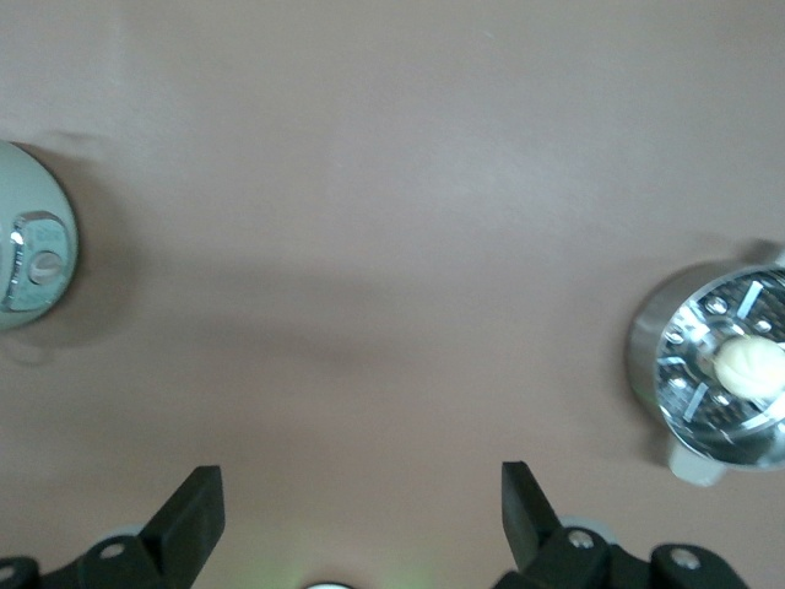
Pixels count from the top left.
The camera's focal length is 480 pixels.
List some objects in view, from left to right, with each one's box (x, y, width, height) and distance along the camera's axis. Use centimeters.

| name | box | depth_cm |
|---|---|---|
| white round object | [0, 141, 77, 189] | 53.5 |
| silver metal pot | [627, 253, 158, 233] | 60.0 |
| white round object | [714, 336, 71, 64] | 55.7 |

